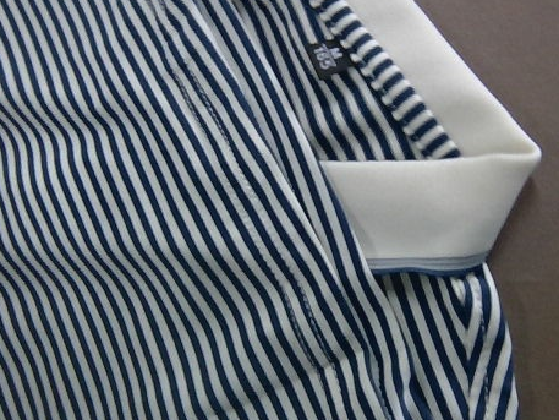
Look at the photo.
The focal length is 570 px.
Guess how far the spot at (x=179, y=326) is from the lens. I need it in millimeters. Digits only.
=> 208
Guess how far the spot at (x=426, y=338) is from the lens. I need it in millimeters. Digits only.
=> 184
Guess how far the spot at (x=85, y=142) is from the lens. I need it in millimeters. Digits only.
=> 237
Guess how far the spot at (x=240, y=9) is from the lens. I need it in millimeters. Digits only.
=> 231
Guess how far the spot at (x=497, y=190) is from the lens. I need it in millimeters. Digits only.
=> 175
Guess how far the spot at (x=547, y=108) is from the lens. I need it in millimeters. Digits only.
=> 187
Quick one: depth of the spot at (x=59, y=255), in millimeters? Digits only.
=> 229
